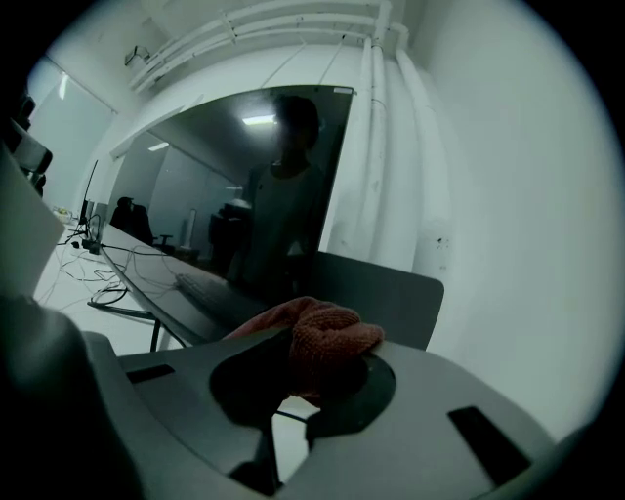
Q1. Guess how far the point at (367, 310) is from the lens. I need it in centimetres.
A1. 20.3 centimetres.

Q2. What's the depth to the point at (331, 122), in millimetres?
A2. It's 121 millimetres away.

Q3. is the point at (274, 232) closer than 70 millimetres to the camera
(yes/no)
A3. no

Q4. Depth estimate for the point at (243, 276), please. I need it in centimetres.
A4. Its depth is about 12.3 centimetres.

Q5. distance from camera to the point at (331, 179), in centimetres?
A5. It's about 11.9 centimetres away.

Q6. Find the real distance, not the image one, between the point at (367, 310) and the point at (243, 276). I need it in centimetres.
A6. Looks like 17.6 centimetres.

